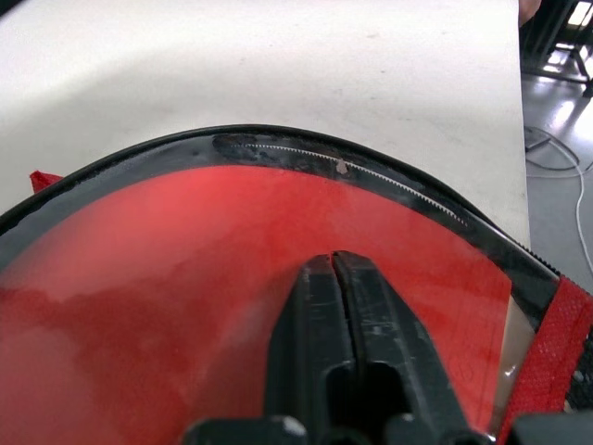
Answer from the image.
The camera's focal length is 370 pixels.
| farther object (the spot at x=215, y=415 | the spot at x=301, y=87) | The spot at x=301, y=87 |
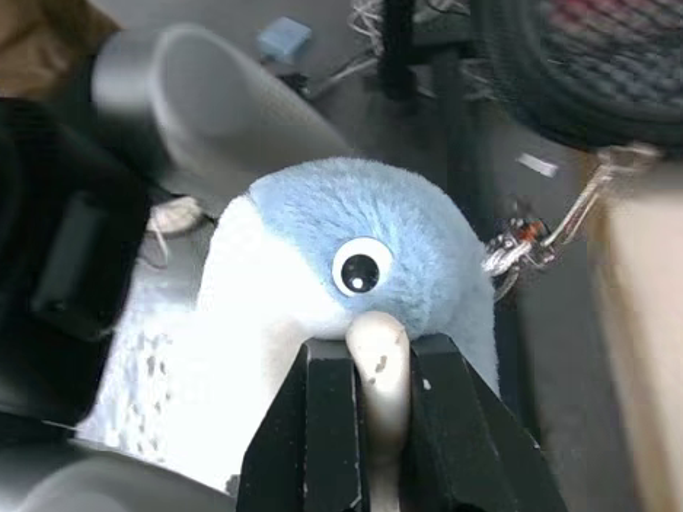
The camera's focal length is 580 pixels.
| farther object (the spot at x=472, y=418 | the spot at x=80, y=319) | The spot at x=80, y=319 |
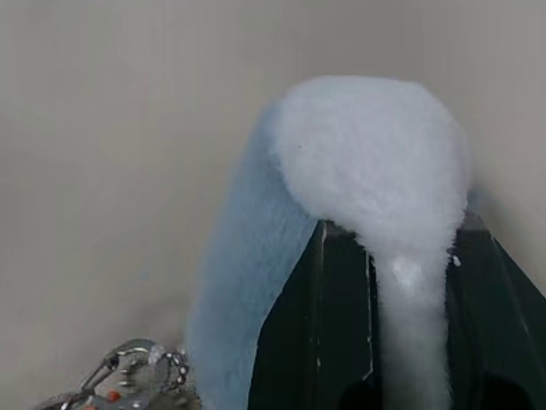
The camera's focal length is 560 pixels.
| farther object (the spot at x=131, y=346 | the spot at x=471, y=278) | The spot at x=131, y=346 |
